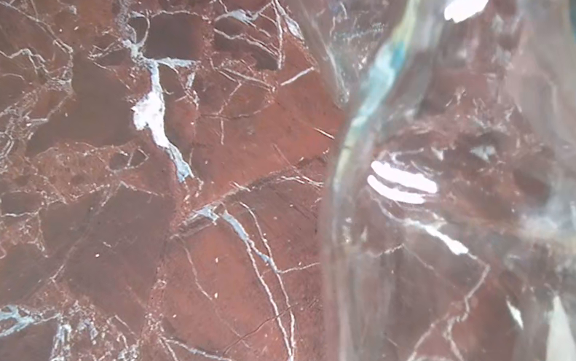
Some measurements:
- Does pixel (304,252) lie beyond 100 millimetres of the camera? (Y/N)
= Y
- How far into the scene is pixel (187,189), counting from the camera in mm? Roughly is fine. Digits only.
= 306
- Give me the depth of pixel (109,139). Give it in mm. Roughly is fine. Digits only.
= 340
- Determine whether pixel (304,84) is positioned at a distance of less than 100 millimetres from the camera. (Y/N)
= N
- Looking at this photo, would you say pixel (148,309) is nearer to the camera than pixel (22,57)? (Y/N)
= Y
